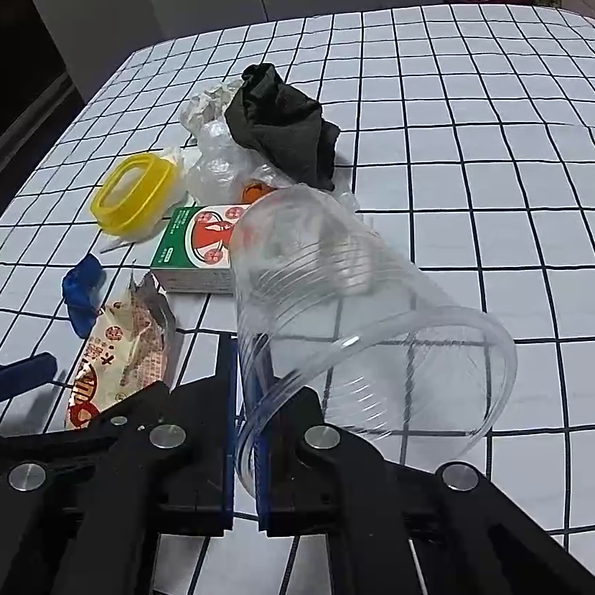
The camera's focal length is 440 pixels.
Horizontally in the image, the dark cloth at <271, 116> is, relative to the yellow lid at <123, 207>, to the right.
The displacement taking the snack wrapper at <131, 347> to the dark cloth at <271, 116>, expressed in the camera's left/right, up/down and forward/back, is 8 cm to the right, 14 cm up and 6 cm forward.
The vertical direction in the picture that takes the yellow lid to the dark cloth at <271, 116> is up.
